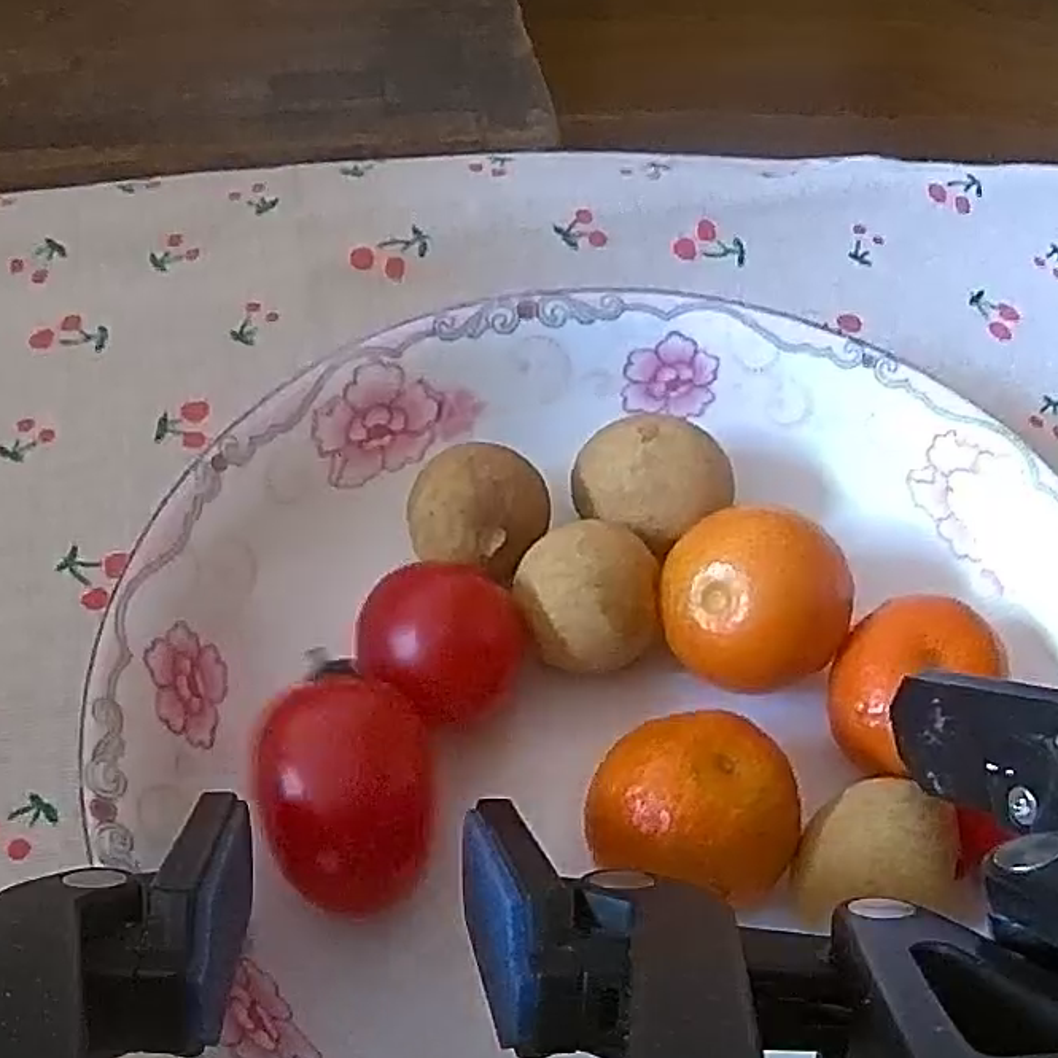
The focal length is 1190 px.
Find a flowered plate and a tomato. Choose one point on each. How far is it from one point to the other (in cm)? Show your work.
Flowered plate: pixel (360, 1046), depth ≈ 16.4 cm
Tomato: pixel (342, 758), depth ≈ 17.5 cm
Offset in the image plane ≈ 4.2 cm
Depth offset = 17.5 - 16.4 = 1.1 cm
Straight-line distance = √(offset in the image plane² + depth offset²) = √(4.2² + 1.1²) = 4.3 cm
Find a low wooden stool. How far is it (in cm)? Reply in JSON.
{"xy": [288, 40], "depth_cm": 34.8}
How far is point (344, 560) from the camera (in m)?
0.216
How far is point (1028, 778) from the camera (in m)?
0.133
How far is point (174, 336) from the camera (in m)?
0.277
